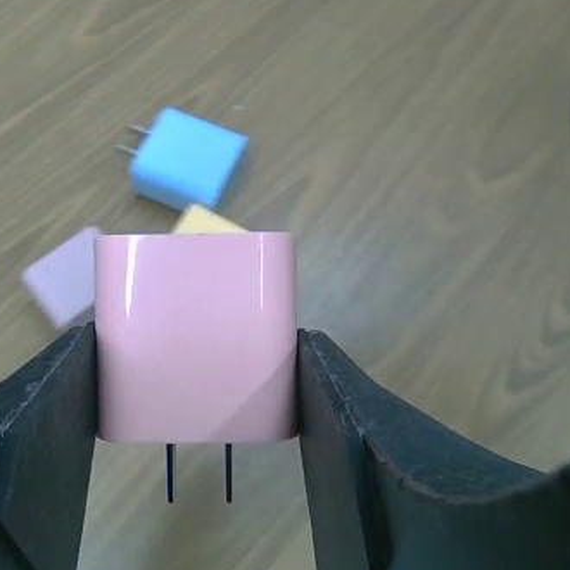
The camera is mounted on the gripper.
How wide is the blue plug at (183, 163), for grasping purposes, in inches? 1.7 inches
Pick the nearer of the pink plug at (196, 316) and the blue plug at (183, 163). the pink plug
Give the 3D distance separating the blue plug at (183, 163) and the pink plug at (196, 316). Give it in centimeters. 18.2 centimeters
